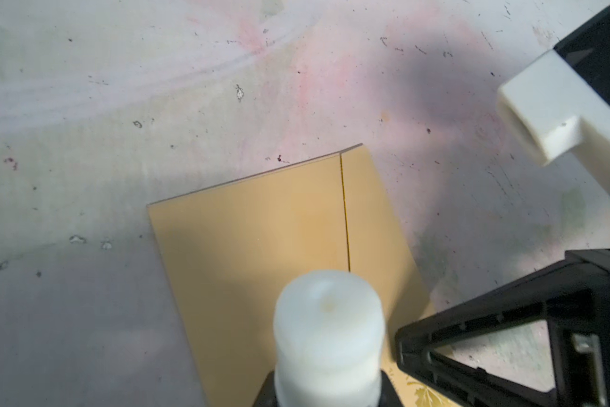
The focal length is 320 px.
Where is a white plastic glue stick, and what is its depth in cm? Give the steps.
Pixel: (328, 314)
Opposite edges: (276, 364), (379, 364)
Apparent span = 379 - 276 = 103 px
Physical span: about 2.2 cm
Depth = focal length * physical span / apparent span = 320 * 2.2 / 103 = 6.8 cm
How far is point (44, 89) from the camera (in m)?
0.124
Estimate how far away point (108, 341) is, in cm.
11.0
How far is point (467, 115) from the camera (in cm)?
22.2
